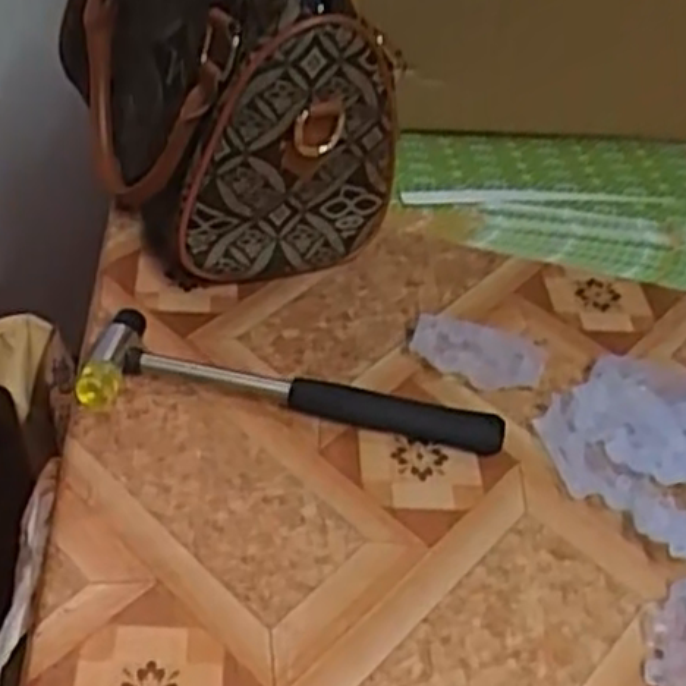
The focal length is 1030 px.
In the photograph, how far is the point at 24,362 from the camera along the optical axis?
26.66 inches

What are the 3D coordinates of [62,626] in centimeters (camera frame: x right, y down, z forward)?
(-11.6, 11.7, 41.4)

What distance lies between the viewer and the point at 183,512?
0.465 m

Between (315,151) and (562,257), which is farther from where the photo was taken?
(562,257)

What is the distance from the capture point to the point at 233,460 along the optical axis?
1.618 feet

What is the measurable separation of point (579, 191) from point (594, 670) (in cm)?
36.2

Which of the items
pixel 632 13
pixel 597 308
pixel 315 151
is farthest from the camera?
pixel 632 13

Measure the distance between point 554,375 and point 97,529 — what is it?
257 mm

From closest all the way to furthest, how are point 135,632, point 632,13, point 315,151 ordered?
point 135,632, point 315,151, point 632,13

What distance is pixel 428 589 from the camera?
0.445 metres

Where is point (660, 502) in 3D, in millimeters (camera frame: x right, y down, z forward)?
(149, 75, 491)

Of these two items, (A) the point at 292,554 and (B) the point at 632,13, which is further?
(B) the point at 632,13

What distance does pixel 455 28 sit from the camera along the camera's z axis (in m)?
0.712

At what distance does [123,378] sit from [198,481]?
0.077m

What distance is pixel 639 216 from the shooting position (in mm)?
682

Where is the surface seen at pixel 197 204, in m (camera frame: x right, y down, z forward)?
(-0.079, -0.075, 0.553)

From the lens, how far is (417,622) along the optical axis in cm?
43.1

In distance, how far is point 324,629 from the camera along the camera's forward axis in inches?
16.77

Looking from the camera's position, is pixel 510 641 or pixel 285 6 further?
pixel 285 6

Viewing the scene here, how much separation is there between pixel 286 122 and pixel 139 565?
0.237 metres

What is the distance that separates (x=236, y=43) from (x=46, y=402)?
0.875 feet

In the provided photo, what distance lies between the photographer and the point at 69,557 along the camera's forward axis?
1.424ft

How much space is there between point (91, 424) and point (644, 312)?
33.1 centimetres
